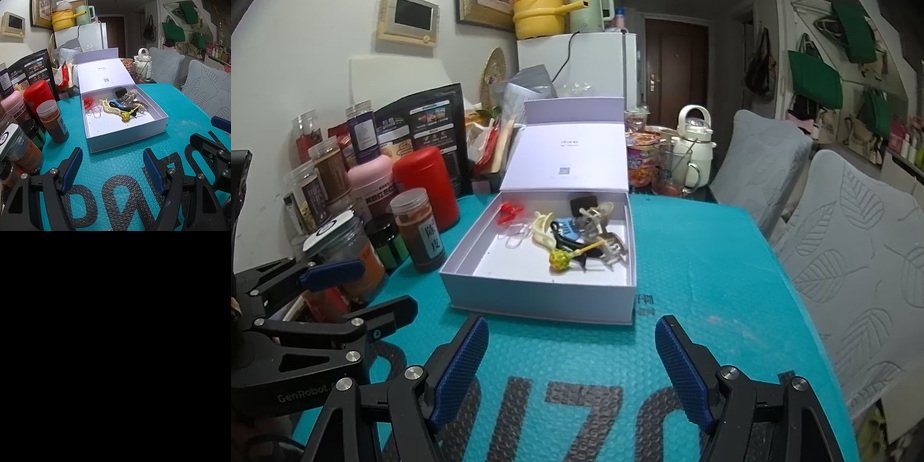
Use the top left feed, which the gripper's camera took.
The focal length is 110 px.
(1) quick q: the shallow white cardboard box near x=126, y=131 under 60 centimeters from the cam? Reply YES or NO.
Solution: YES
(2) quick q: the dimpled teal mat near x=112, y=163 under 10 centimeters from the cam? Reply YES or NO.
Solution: NO
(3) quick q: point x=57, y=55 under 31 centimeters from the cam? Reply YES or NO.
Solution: NO
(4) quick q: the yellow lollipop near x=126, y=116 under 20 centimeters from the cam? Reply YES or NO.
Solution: NO
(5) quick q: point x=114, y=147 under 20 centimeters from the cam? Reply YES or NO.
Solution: NO
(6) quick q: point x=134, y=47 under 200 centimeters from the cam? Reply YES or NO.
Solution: NO
